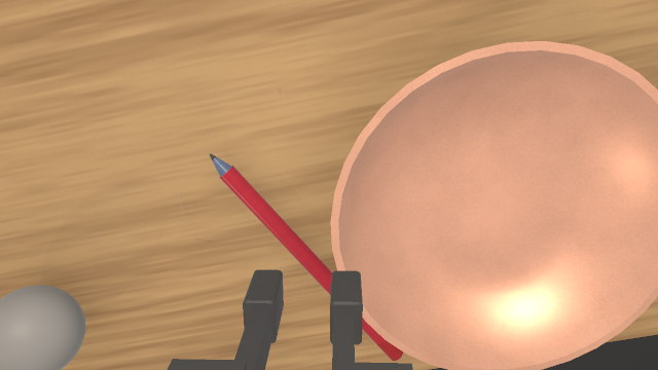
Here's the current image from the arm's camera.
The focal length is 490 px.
<question>In the approach direction, what's the distance between the fingertips and the pen? Use mm. No need to be exact.</question>
<answer>69 mm</answer>
<question>I need the approach-axis distance from the fingertips to the bowl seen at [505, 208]. Use mm. No need to be exact.</question>
<answer>73 mm</answer>
<question>Given the gripper's current pointing direction, how far ahead of the fingertips is the ball? Use mm. No need to be exact.</question>
<answer>43 mm</answer>
<question>In this wrist-cam shot, is the bowl on the left or the right side of the fingers?</question>
<answer>Right</answer>
<question>wrist view, fingers at the ball, up or down?</question>
<answer>Down</answer>
<question>Need the left-right offset of the ball wrt the fingertips. Use mm. No need to be exact.</question>
<answer>Left: 112 mm</answer>
